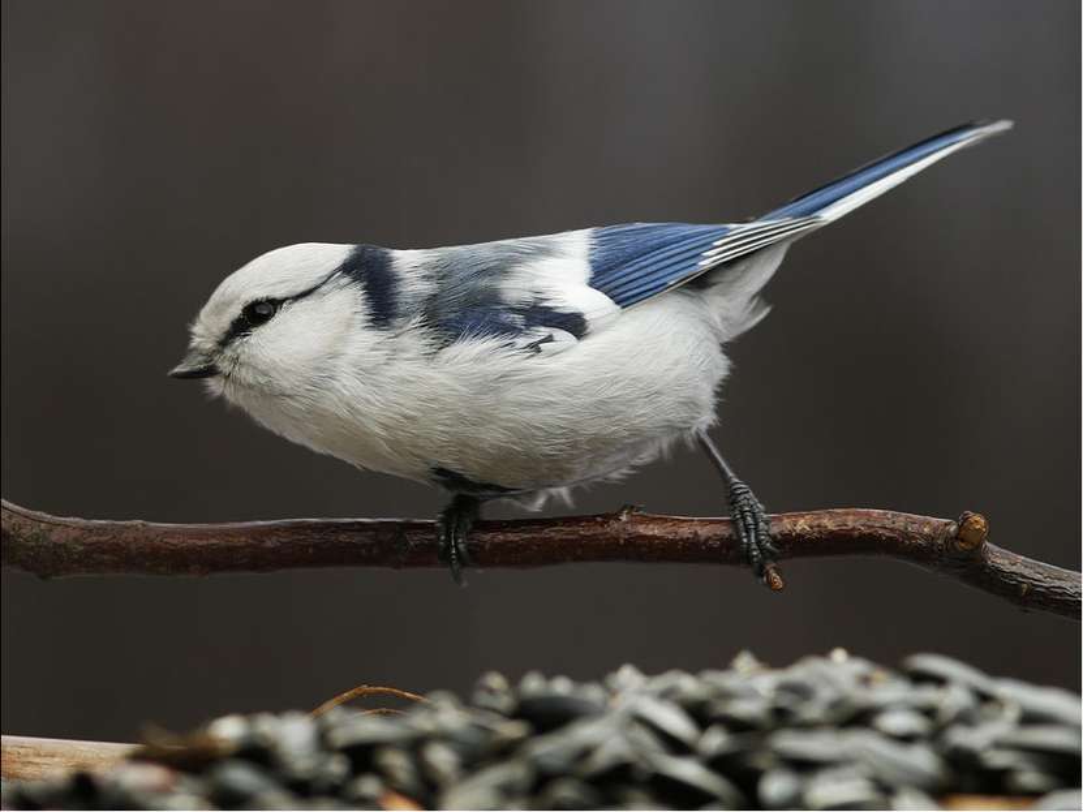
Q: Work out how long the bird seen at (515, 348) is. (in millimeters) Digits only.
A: 130
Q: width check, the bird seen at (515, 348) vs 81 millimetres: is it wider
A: no
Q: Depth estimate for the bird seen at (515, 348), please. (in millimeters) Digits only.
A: 267
